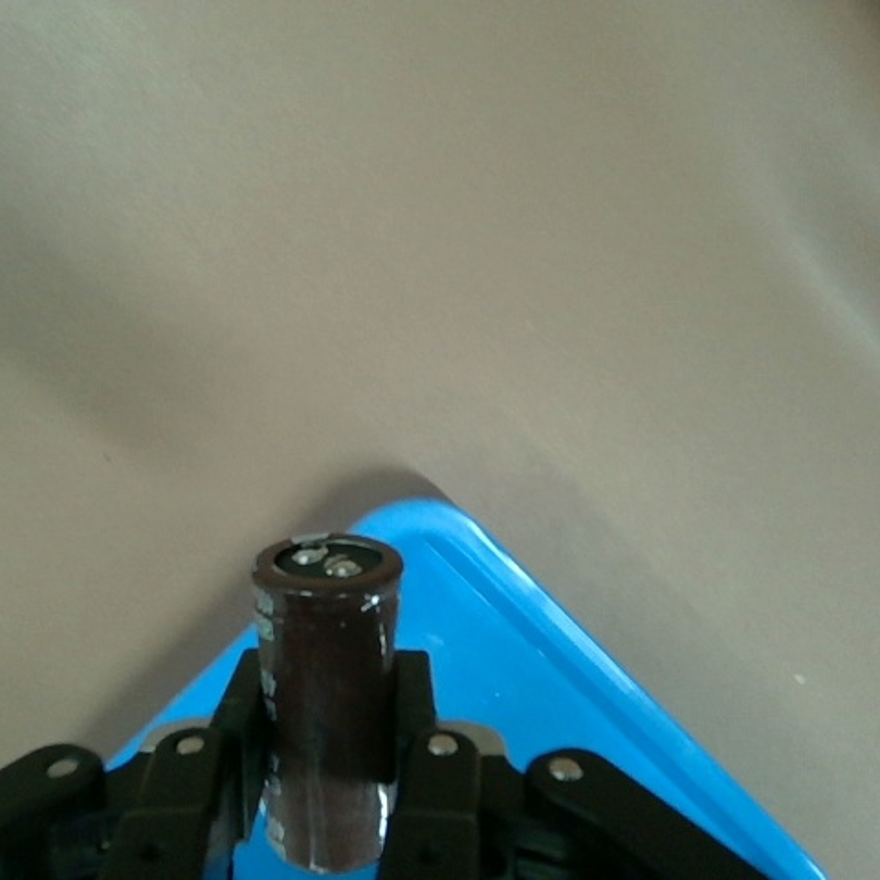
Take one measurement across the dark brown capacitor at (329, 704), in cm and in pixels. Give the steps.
Real size ≈ 2.6 cm
Endpoints: (264, 704), (395, 704)
Size in pixels = 395 - 264 = 131 px
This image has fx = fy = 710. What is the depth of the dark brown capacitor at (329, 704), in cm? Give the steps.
Depth = focal length · real size / size in pixels = 710 · 2.6 / 131 = 14.1 cm
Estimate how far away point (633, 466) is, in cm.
33.4
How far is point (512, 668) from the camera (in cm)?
34.6
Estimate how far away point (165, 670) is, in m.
0.332
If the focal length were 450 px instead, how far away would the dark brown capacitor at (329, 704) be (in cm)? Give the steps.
Depth = focal length · real size / size in pixels = 450 · 2.6 / 131 = 8.9 cm
